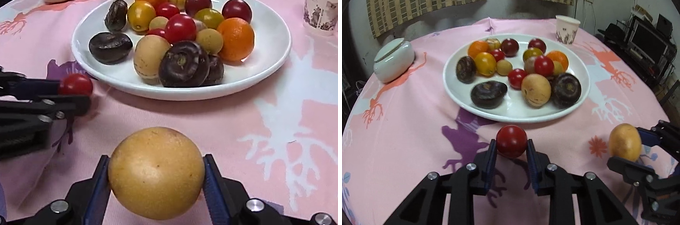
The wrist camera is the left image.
Grasp planning: width of the tan fruit located at (157, 172)? Roughly is fine.
Answer: 0.04 m
I'm wondering how far the plate located at (273, 34) is from the tomato located at (76, 85). Roughly is fine.
Answer: 0.23 m
Which of these is closer to the viewer: the plate located at (273, 34) or the tan fruit located at (157, 172)?
Answer: The tan fruit
